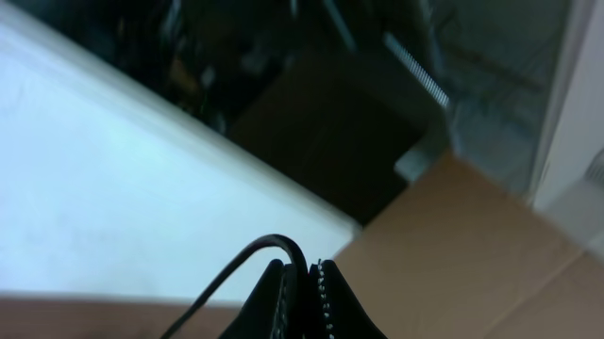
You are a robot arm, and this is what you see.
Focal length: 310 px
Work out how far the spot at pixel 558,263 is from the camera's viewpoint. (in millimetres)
The spot at pixel 558,263 sits about 736 mm away.
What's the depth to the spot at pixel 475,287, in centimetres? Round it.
Approximately 80 cm.
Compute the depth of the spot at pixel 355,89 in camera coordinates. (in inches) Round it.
I'd estimate 48 in.
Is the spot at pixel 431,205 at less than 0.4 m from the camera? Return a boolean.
False
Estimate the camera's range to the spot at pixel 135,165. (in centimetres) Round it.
Close to 44 cm.
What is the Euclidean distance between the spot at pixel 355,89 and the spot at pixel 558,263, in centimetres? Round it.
About 85 cm, straight-line.
